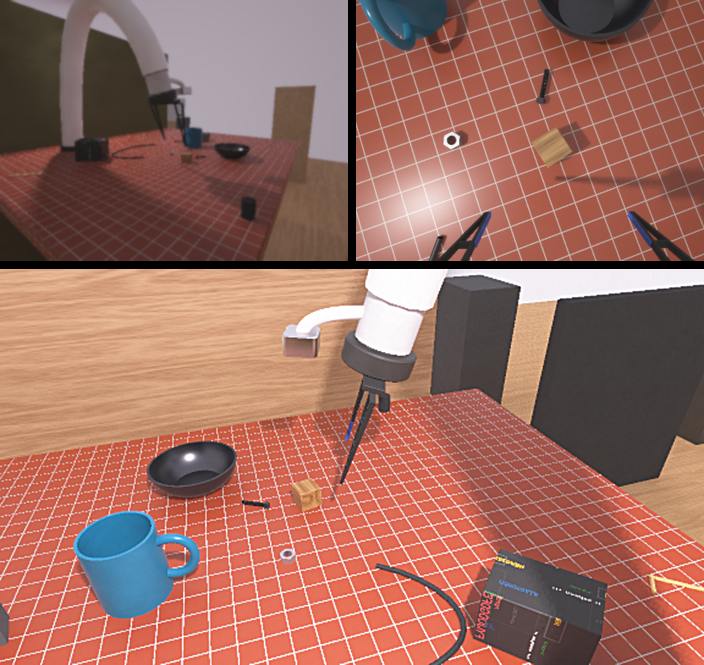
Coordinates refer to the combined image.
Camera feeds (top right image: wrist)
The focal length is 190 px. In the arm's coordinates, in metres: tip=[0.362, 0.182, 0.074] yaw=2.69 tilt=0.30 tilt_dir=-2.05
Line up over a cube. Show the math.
Cube: pixel (552, 147)
Going straight down, the gripper lands at: (554, 195)
Gap right in the image: about -0.004 m
Gap up in the image: about 0.051 m
Image right, in the arm's axes = (cos(yaw), sin(yaw)) = (cos(2.69), sin(2.69)) = (-0.900, 0.436)
Image up, in the arm's axes = (-sin(yaw), cos(yaw)) = (-0.436, -0.900)
Move = gap right * image right + gap up * image up = -0.004 * (-0.900, 0.436) + 0.051 * (-0.436, -0.900) = (-0.019, -0.048) m
New position = tip + move = (0.362, 0.182) + (-0.019, -0.048) = (0.343, 0.134) m
Distance to move = sqrt((-0.019)^2 + (-0.048)^2) = 0.052 m
Lined up to begin with (within 0.02 m)? 0.052 >= 0.02, so no
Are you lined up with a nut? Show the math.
Nut: pixel (450, 137)
Going straight down, the gripper lands at: (554, 195)
Gap right in the image: about -0.114 m
Gap up in the image: about 0.064 m
Image right, in the arm's axes = (cos(yaw), sin(yaw)) = (cos(2.69), sin(2.69)) = (-0.900, 0.436)
Image up, in the arm's axes = (-sin(yaw), cos(yaw)) = (-0.436, -0.900)
Move = gap right * image right + gap up * image up = -0.114 * (-0.900, 0.436) + 0.064 * (-0.436, -0.900) = (0.075, -0.107) m
New position = tip + move = (0.362, 0.182) + (0.075, -0.107) = (0.437, 0.075) m
Distance to move = sqrt(0.075^2 + (-0.107)^2) = 0.131 m
Lined up (within 0.02 m)? 0.131 >= 0.02, so no
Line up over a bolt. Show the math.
Bolt: pixel (543, 88)
Going straight down, the gripper lands at: (554, 195)
Gap right in the image: about -0.012 m
Gap up in the image: about 0.118 m
Image right, in the arm's axes = (cos(yaw), sin(yaw)) = (cos(2.69), sin(2.69)) = (-0.900, 0.436)
Image up, in the arm's axes = (-sin(yaw), cos(yaw)) = (-0.436, -0.900)
Move = gap right * image right + gap up * image up = -0.012 * (-0.900, 0.436) + 0.118 * (-0.436, -0.900) = (-0.041, -0.111) m
New position = tip + move = (0.362, 0.182) + (-0.041, -0.111) = (0.321, 0.071) m
Distance to move = sqrt((-0.041)^2 + (-0.111)^2) = 0.118 m
Lined up to begin with (within 0.02 m)? 0.118 >= 0.02, so no
